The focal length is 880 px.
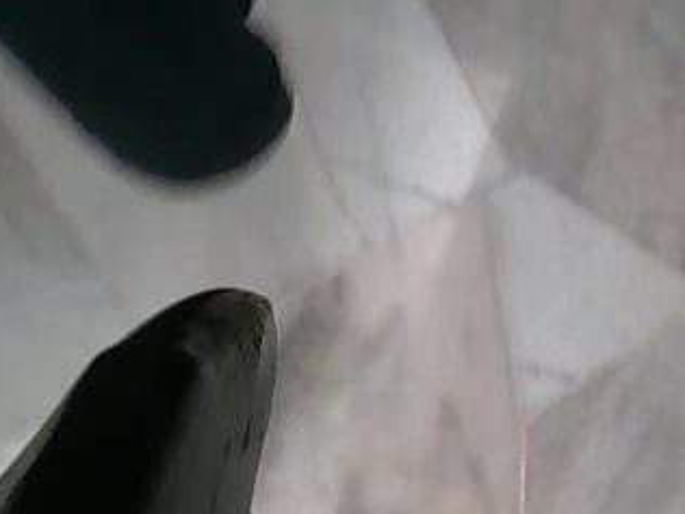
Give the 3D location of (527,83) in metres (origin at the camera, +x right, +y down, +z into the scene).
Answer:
(0.138, -0.129, 0.650)

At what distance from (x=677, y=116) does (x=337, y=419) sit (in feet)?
1.136

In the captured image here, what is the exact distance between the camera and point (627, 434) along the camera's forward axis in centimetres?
65.5

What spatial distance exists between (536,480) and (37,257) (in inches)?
15.54

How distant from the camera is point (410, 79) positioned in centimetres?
64.3

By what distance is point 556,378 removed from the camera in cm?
65.0

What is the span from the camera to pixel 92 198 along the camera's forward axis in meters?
0.621

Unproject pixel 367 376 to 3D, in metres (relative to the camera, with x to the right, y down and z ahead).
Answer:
(0.019, 0.087, 0.638)

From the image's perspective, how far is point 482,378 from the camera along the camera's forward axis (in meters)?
0.646

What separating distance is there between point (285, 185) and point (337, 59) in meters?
0.098

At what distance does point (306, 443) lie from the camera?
0.634m

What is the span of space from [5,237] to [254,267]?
16.9 cm

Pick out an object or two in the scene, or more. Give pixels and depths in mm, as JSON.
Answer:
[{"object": "marble floor", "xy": [582, 74], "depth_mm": 654}]

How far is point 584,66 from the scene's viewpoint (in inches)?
25.75

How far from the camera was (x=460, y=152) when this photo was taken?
2.119 feet
